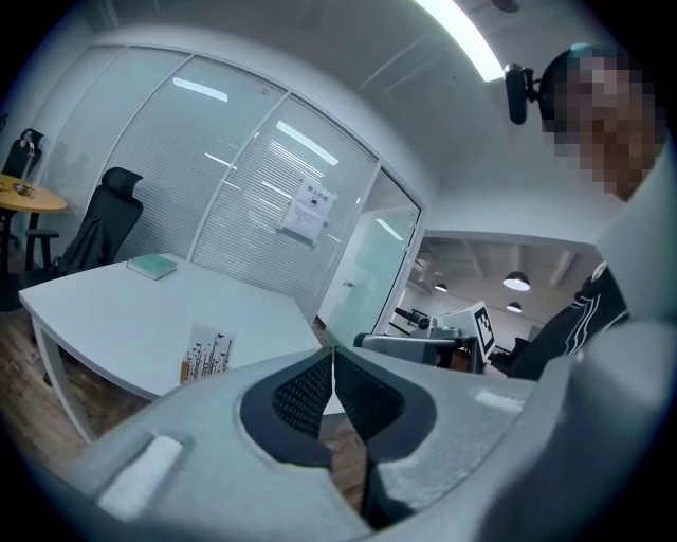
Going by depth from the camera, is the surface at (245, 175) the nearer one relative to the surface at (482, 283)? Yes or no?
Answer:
Yes
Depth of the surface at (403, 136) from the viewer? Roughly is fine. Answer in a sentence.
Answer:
The camera depth at the surface at (403, 136) is 168cm.
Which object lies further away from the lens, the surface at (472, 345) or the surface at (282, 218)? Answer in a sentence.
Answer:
Looking at the surface at (472, 345) and the surface at (282, 218), the one further back is the surface at (282, 218).
